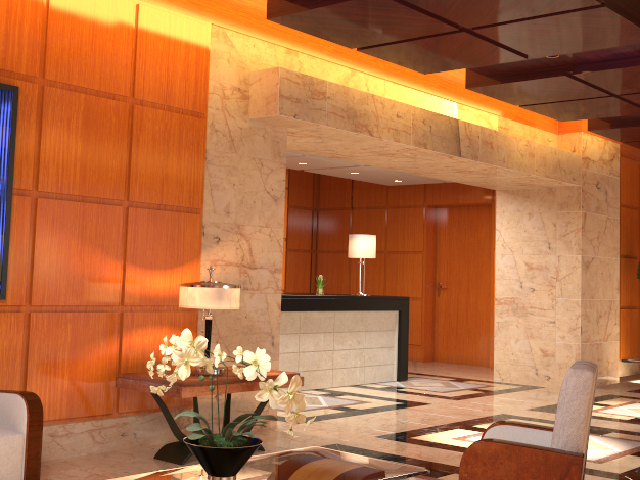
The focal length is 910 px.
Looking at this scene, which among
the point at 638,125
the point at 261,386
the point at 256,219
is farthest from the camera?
the point at 638,125

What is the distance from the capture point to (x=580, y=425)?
4.32 metres

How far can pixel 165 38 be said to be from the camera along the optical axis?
23.5 feet

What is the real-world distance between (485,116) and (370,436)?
484 cm

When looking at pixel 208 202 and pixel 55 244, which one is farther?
pixel 208 202

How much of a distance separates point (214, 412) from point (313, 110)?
2.77 metres

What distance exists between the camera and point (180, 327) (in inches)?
288

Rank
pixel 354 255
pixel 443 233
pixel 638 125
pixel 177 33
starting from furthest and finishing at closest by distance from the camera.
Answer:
pixel 443 233
pixel 354 255
pixel 638 125
pixel 177 33

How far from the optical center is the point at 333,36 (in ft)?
23.6

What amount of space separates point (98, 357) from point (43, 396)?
52cm

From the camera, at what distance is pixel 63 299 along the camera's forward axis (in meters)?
6.46

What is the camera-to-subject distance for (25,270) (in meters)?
6.22

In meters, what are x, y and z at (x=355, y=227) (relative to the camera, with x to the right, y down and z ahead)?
(0.64, -0.24, 16.58)

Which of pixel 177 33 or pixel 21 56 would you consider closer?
pixel 21 56

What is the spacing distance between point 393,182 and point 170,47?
25.2 feet

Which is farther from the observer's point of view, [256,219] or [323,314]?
[323,314]

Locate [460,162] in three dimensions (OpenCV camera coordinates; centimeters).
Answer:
(162, -89, 1045)

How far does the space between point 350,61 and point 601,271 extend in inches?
227

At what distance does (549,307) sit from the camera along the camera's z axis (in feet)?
41.6

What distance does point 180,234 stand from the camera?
7304 mm

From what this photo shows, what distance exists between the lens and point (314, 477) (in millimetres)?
3922

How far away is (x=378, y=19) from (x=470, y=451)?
11.6 feet

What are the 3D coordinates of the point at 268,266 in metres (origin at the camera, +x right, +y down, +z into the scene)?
(-0.47, 0.23, 8.16)
